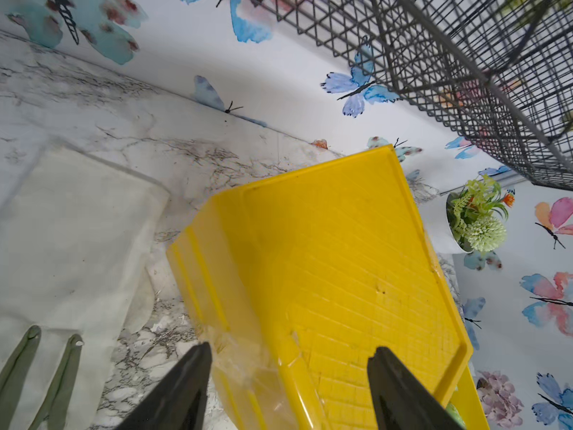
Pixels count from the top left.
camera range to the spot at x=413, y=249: 21.1cm
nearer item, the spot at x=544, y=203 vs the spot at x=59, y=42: the spot at x=59, y=42
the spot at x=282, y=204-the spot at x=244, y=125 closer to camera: the spot at x=282, y=204
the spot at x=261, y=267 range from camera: 13.0cm
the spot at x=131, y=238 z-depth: 28.5cm
